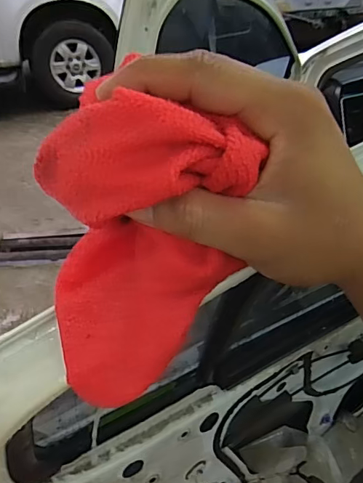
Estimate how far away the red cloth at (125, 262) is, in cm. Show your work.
Edge pixels: (123, 88), (123, 405)
Actual size ~ 15.2 cm
Size in pixels = 405 - 88 = 317 px
Focal length ~ 450 px
Depth = focal length * actual size / size in pixels = 450 * 15.2 / 317 = 21.6 cm
